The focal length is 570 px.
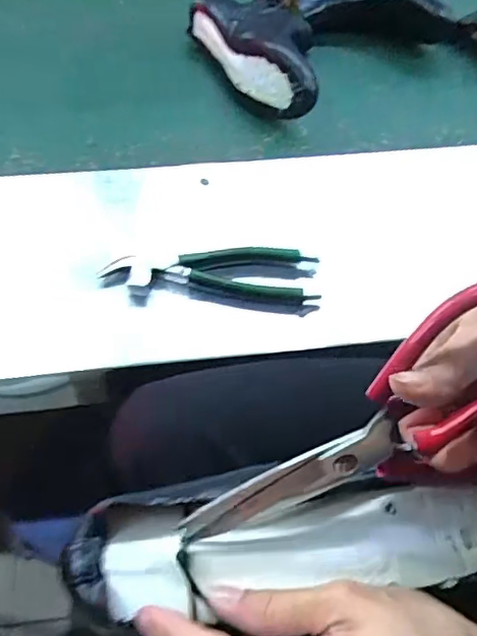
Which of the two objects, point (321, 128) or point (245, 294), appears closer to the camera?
point (245, 294)

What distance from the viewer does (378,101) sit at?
0.71 meters

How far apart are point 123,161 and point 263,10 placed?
300 mm

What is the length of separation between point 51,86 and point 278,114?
0.32 m

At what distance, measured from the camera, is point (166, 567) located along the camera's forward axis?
274 millimetres

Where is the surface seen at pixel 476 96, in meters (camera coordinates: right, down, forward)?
(0.307, -0.288, 0.717)

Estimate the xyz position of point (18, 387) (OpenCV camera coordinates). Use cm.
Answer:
(-17.9, 5.6, 46.5)

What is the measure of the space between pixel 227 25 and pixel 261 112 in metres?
0.14

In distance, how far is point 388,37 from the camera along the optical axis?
0.77 meters

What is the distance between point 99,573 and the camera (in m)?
0.27

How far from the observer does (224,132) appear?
66.2cm

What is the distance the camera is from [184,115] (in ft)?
2.19

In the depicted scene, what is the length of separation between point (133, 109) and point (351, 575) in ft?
1.93

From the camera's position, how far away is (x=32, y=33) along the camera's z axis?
78.0cm

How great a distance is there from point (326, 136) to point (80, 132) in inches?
11.78

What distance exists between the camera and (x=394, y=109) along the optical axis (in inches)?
27.85

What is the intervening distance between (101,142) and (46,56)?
20.3 cm

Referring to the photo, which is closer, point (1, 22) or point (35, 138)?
point (35, 138)

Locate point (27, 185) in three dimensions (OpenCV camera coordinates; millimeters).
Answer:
(-215, -136, 567)

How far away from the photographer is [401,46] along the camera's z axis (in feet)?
2.52

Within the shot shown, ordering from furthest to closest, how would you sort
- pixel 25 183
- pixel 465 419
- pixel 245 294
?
1. pixel 25 183
2. pixel 245 294
3. pixel 465 419

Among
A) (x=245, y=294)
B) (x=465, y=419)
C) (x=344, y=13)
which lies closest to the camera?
(x=465, y=419)

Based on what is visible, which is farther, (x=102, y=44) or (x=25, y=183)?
(x=102, y=44)
